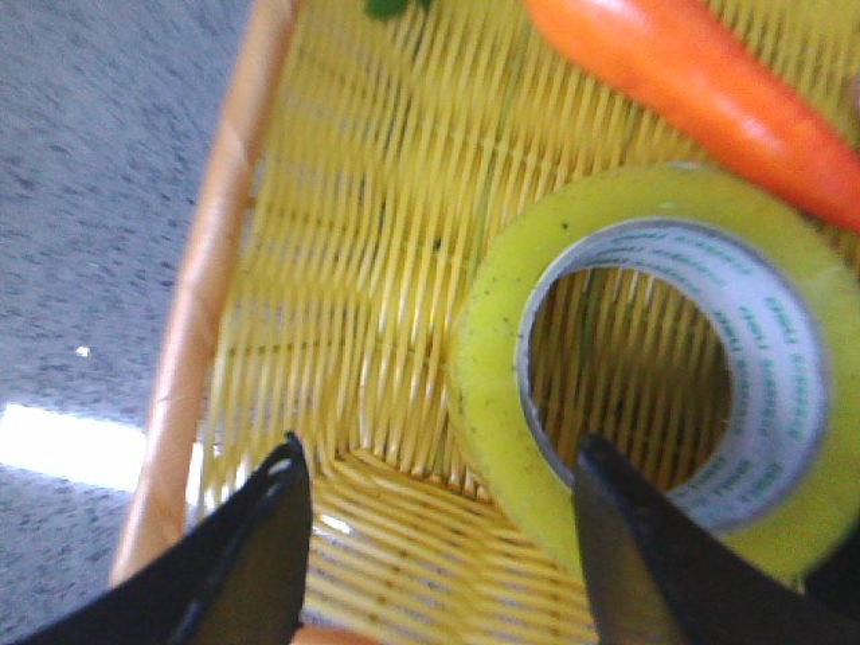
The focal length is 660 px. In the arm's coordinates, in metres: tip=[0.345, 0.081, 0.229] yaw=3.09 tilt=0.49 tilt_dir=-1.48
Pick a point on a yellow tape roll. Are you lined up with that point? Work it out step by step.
Yellow tape roll: at (774, 491)
Where the gripper would land: (461, 442)
Gap right in the picture ~ 0.085 m
Gap up in the picture ~ -0.012 m
Picture right, in the arm's axes = (cos(yaw), sin(yaw)) = (cos(3.09), sin(3.09)) = (-0.999, 0.052)
Picture up, in the arm's axes = (-sin(yaw), cos(yaw)) = (-0.052, -0.999)
Move = gap right * picture right + gap up * picture up = 0.085 * (-0.999, 0.052) + (-0.012) * (-0.052, -0.999) = (-0.084, 0.016) m
Goal = tip + move = (0.345, 0.081) + (-0.084, 0.016) = (0.261, 0.097) m
Distance to move = sqrt((-0.084)**2 + 0.016**2) = 0.086 m
Lined up (within 0.02 m)? 0.086 >= 0.02, so no
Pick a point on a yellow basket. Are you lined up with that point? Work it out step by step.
Yellow basket: at (380, 147)
Where the gripper would land: (461, 442)
Gap right in the picture ~ -0.023 m
Gap up in the picture ~ 0.102 m
Picture right, in the arm's axes = (cos(yaw), sin(yaw)) = (cos(3.09), sin(3.09)) = (-0.999, 0.052)
Picture up, in the arm's axes = (-sin(yaw), cos(yaw)) = (-0.052, -0.999)
Move = gap right * picture right + gap up * picture up = -0.023 * (-0.999, 0.052) + 0.102 * (-0.052, -0.999) = (0.018, -0.103) m
Goal = tip + move = (0.345, 0.081) + (0.018, -0.103) = (0.363, -0.022) m
Distance to move = sqrt(0.018**2 + (-0.103)**2) = 0.105 m
Lined up (within 0.02 m)? 0.105 >= 0.02, so no
